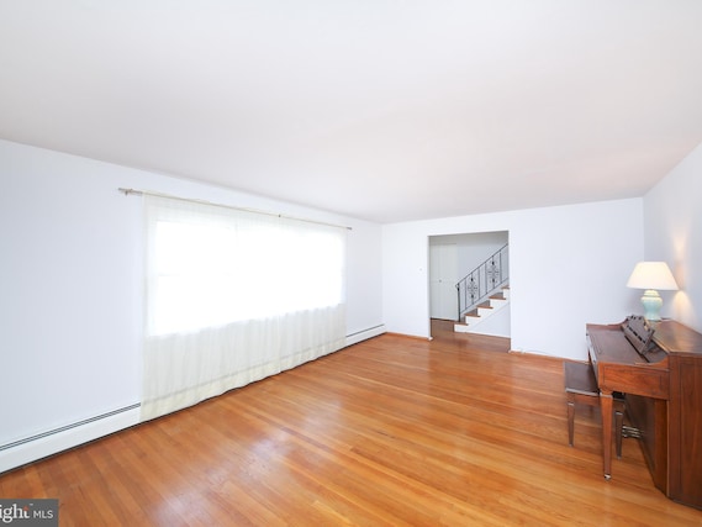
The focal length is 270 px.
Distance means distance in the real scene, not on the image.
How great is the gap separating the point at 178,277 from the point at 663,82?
3890 millimetres

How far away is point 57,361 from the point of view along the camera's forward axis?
7.62 ft

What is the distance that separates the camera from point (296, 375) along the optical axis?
370 centimetres

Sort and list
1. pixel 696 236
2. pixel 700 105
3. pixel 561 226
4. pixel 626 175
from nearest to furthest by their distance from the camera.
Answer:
pixel 700 105 < pixel 696 236 < pixel 626 175 < pixel 561 226

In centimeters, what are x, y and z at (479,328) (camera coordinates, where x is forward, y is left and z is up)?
(561, -283, -142)

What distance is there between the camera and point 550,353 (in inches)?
157

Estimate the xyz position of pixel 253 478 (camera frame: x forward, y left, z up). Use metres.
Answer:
(1.91, 0.66, -1.50)

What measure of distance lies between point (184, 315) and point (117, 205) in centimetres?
119

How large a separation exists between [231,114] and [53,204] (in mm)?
1835

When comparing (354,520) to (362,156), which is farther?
(362,156)

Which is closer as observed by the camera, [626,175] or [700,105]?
[700,105]

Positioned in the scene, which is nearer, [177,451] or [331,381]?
[177,451]

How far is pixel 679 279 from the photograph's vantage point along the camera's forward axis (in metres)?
2.25

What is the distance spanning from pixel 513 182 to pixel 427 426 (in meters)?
2.69

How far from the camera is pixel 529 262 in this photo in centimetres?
420

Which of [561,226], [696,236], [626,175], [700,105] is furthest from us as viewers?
[561,226]

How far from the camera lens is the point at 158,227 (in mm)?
2791

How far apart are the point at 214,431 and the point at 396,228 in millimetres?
4580

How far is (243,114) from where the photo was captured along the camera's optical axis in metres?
1.66

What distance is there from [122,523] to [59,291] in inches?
70.4

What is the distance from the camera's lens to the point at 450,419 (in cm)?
250

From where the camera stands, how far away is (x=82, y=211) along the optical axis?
2.44m

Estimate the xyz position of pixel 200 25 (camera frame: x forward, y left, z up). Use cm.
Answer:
(105, 56, 90)
